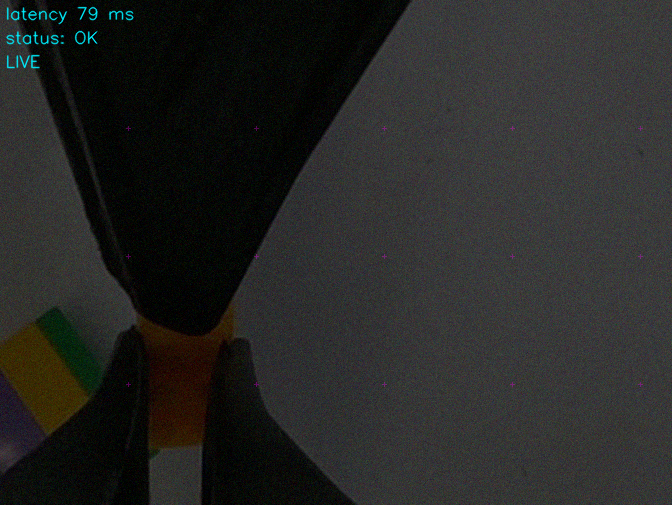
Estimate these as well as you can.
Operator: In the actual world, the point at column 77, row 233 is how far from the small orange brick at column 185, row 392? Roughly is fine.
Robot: 236 millimeters
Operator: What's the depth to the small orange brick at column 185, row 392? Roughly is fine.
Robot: 114 millimeters
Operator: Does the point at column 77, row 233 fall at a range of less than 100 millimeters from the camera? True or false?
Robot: false
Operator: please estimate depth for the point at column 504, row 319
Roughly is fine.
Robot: 379 millimeters
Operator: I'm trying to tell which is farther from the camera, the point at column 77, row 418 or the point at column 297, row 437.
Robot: the point at column 297, row 437
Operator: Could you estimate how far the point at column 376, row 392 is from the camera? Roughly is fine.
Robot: 356 millimeters
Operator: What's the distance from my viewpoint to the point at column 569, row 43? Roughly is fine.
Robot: 420 millimeters
